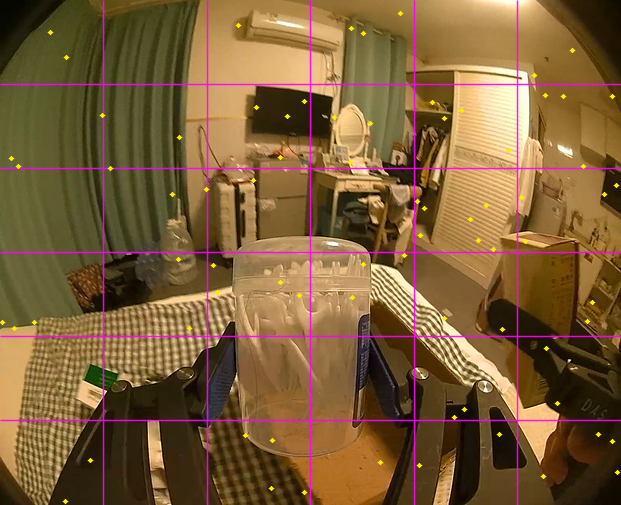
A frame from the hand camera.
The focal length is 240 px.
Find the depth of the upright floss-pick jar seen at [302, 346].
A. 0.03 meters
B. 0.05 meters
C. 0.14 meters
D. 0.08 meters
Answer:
D. 0.08 meters
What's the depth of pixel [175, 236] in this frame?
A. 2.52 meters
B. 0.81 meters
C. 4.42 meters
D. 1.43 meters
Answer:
D. 1.43 meters
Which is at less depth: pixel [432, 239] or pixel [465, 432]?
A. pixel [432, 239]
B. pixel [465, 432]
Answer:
B. pixel [465, 432]
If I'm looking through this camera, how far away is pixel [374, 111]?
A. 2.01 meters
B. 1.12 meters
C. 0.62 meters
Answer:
A. 2.01 meters
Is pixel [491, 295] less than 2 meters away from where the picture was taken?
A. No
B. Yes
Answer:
B. Yes
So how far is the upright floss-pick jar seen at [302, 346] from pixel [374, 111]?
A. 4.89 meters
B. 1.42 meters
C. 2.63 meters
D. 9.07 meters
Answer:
C. 2.63 meters
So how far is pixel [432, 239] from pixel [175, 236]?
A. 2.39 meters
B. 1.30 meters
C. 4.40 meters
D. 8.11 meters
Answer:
A. 2.39 meters
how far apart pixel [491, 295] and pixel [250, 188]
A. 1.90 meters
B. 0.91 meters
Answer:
A. 1.90 meters
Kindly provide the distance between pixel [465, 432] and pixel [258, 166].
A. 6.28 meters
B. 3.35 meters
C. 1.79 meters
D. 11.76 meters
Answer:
C. 1.79 meters
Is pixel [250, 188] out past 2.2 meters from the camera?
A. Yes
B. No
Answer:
B. No
